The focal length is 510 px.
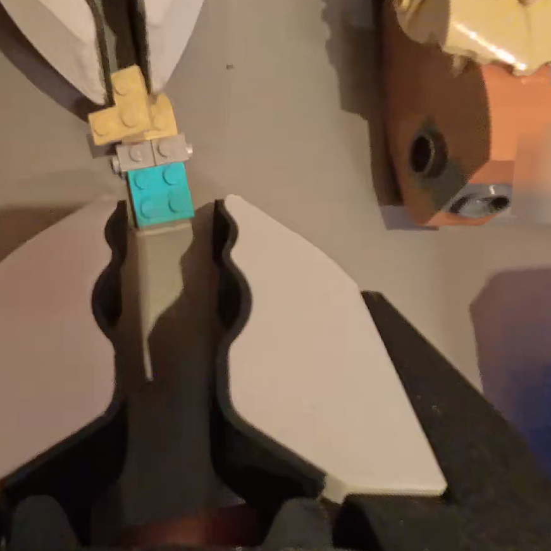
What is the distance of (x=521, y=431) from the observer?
0.540 ft

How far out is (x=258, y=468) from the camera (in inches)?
2.88

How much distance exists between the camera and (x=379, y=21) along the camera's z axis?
16.9 cm

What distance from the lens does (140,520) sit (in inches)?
5.23

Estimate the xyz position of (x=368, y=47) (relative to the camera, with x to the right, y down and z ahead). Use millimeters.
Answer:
(27, -73, 167)

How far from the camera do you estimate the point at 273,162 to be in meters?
0.155

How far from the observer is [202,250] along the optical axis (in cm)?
14.6

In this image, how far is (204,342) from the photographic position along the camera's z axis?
0.469 ft

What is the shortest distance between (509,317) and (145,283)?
0.107 m

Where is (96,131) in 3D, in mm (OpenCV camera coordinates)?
(-46, -36, 120)

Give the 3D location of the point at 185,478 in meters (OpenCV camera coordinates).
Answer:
(-0.026, 0.054, 0.137)

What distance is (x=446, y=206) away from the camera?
137 mm

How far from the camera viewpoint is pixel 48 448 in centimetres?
6.3
